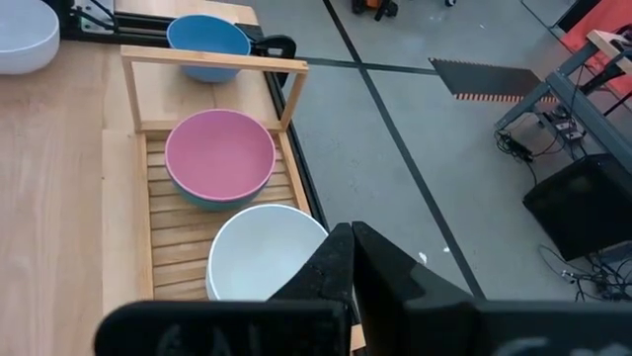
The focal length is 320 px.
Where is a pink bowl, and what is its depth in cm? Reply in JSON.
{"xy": [220, 144], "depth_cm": 49.1}
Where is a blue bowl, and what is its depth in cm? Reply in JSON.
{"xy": [198, 33], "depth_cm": 63.4}
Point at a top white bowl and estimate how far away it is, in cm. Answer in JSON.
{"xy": [30, 21], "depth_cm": 51.8}
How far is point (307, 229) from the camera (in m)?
0.403
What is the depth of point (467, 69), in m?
2.843
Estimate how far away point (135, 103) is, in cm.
45.4
